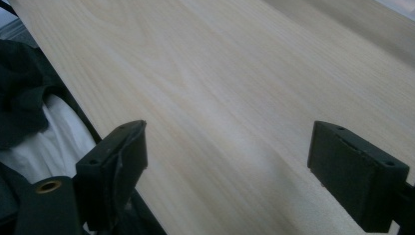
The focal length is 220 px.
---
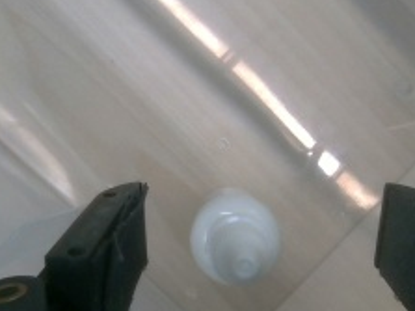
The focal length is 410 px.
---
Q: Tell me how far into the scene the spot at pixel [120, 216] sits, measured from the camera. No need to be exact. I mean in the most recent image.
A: roughly 0.09 meters
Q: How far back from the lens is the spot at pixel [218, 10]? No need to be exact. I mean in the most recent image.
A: roughly 0.19 meters
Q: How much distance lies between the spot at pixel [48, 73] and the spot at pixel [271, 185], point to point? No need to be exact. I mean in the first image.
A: roughly 0.27 meters
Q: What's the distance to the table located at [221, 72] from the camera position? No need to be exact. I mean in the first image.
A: roughly 0.15 meters
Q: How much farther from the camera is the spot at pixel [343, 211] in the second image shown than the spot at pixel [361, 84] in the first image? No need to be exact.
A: 0.05 meters
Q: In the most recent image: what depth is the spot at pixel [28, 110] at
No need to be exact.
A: roughly 0.19 meters
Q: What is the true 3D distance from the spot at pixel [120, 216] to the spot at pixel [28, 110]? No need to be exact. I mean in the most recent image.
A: roughly 0.12 meters
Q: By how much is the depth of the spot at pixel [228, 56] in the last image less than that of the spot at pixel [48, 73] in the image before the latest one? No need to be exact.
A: 0.07 meters
